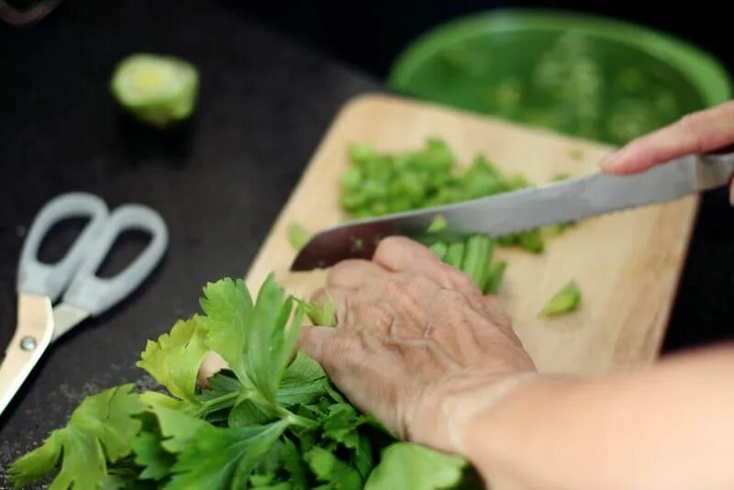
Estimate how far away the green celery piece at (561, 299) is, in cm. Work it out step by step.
Edge pixels: (542, 317), (576, 283)
Actual span ≈ 2.4 cm
Span in pixels = sqrt((576 - 542)^2 + (317 - 283)^2) = 48 px
Focal length ≈ 1250 px
Distance = focal length * actual span / span in pixels = 1250 * 2.4 / 48 = 62.5 cm
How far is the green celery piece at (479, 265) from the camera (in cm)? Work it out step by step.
Edge pixels: (487, 236), (479, 289)
Actual span ≈ 2.6 cm
Span in pixels = sqrt((487 - 479)^2 + (289 - 236)^2) = 54 px
Distance = focal length * actual span / span in pixels = 1250 * 2.6 / 54 = 60.2 cm
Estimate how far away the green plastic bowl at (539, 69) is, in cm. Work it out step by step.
Edge pixels: (422, 35), (715, 103)
Actual span ≈ 22.2 cm
Span in pixels = sqrt((715 - 422)^2 + (103 - 35)^2) = 301 px
Distance = focal length * actual span / span in pixels = 1250 * 22.2 / 301 = 92.2 cm
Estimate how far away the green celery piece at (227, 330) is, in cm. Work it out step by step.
Edge pixels: (241, 279), (224, 360)
Actual span ≈ 3.6 cm
Span in pixels = sqrt((241 - 224)^2 + (360 - 279)^2) = 83 px
Distance = focal length * actual span / span in pixels = 1250 * 3.6 / 83 = 54.2 cm
